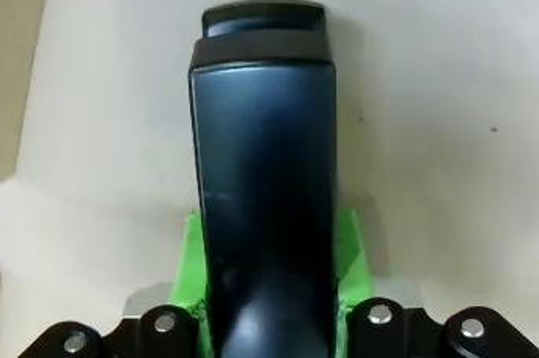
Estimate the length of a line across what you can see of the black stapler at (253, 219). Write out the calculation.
True size ≈ 2.6 cm
Opposite edges: (201, 220), (333, 219)
Size in pixels = √((333 − 201)² + (220 − 219)²) = 132 px
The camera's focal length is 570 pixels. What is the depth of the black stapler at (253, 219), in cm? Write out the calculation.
Distance from the camera = focal length × true size / size in pixels = 570 × 2.6 / 132 = 11.2 cm
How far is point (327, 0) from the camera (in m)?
0.15
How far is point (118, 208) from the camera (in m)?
0.18
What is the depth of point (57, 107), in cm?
17.6
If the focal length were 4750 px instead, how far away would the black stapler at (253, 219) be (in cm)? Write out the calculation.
Distance from the camera = focal length × true size / size in pixels = 4750 × 2.6 / 132 = 93.6 cm
